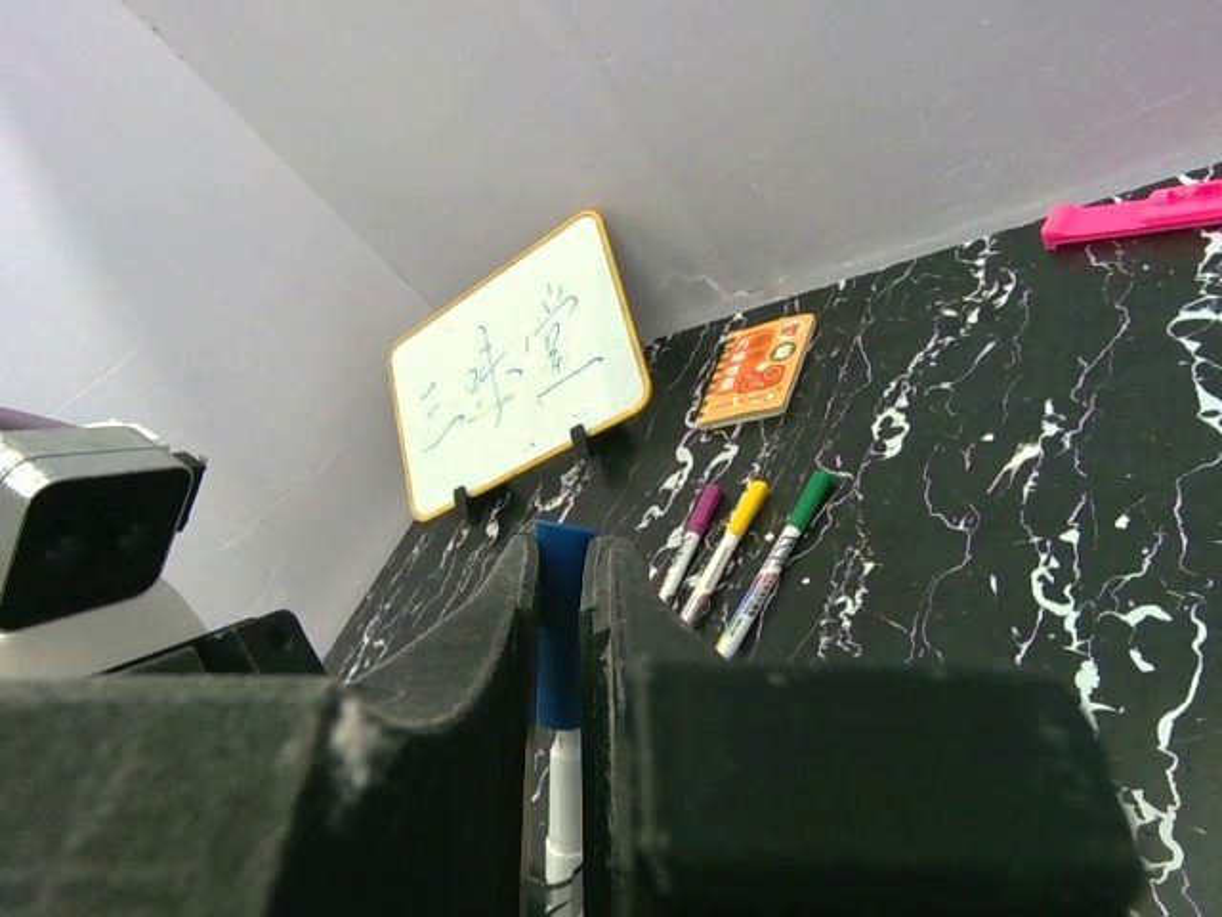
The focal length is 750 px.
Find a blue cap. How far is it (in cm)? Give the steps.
Location: (562, 543)
Edges: (565, 526), (565, 728)
Apparent size = 728 - 526 = 202 px
Real size: about 4.0 cm
Distance = focal length * real size / apparent size = 750 * 4.0 / 202 = 14.9 cm
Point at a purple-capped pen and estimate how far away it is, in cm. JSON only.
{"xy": [707, 505], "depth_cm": 51.0}
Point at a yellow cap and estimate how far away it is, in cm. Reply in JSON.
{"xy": [753, 497], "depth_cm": 48.3}
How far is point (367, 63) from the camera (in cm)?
68.2
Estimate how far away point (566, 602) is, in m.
0.147
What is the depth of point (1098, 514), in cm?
33.6
